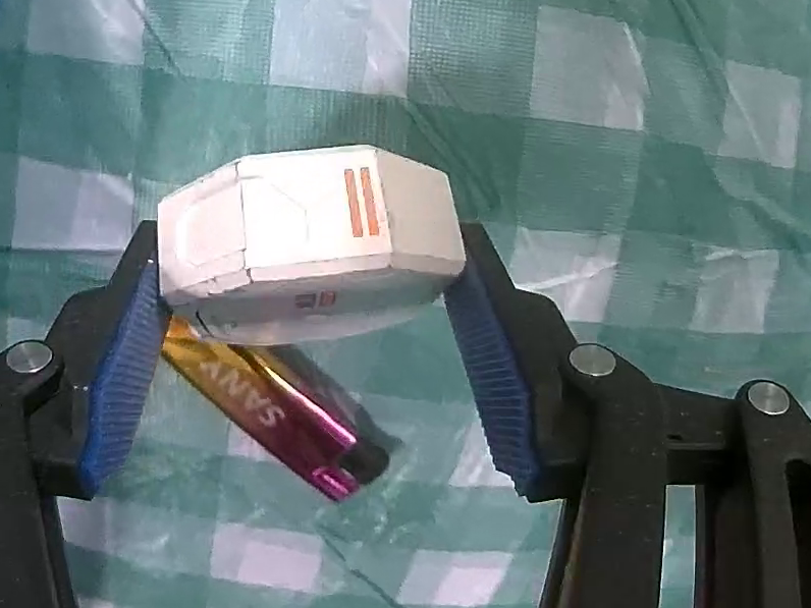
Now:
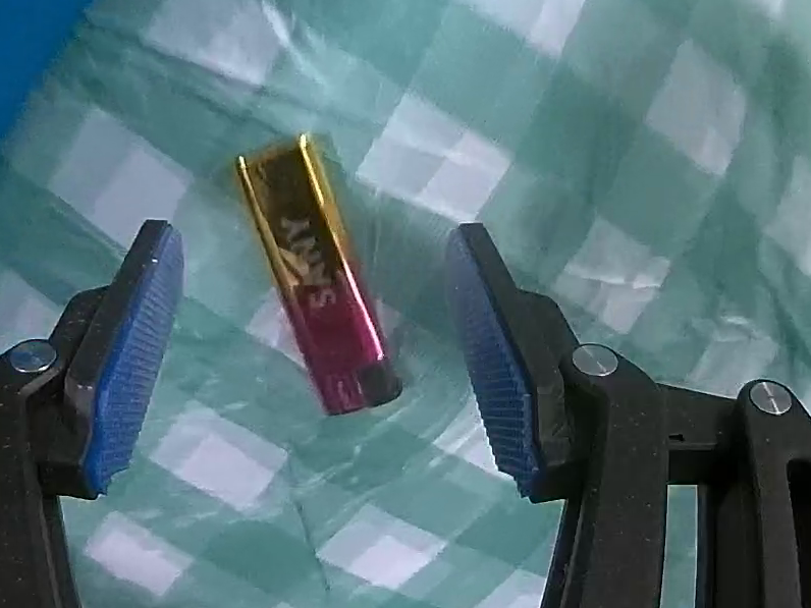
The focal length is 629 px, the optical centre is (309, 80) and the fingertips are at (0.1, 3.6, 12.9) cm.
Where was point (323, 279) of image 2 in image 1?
[262, 400]
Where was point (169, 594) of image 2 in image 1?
out of view
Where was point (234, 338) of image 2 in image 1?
[223, 463]
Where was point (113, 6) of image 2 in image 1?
out of view
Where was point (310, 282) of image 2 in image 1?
[253, 406]
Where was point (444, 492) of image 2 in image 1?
[486, 516]
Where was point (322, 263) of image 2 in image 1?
[254, 389]
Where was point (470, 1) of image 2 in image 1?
[289, 81]
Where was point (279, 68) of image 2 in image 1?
[138, 225]
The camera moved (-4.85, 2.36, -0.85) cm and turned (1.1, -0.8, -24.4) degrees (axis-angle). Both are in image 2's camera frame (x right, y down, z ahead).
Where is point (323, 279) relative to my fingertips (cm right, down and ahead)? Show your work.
In image 1: (262, 400)
Lens distortion: too large to triangulate
Depth ≈ 15.9 cm
Right of the camera ≈ 0.4 cm
Down from the camera ≈ 5.2 cm
From the fingertips = (right, down, depth) − fingertips = (0.4, 5.2, 15.9) − (0.1, 3.6, 12.9) = (0.3, 1.6, 3.0) cm
Between the fingers? no
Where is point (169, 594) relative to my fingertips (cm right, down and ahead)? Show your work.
In image 1: out of view, so can't triangulate
Depth ≈ 16.8 cm
Right of the camera ≈ -5.1 cm
Down from the camera ≈ 18.8 cm
From the fingertips = (right, down, depth) − fingertips = (-5.1, 18.8, 16.8) − (0.1, 3.6, 12.9) = (-5.2, 15.2, 3.9) cm
Between the fingers? no
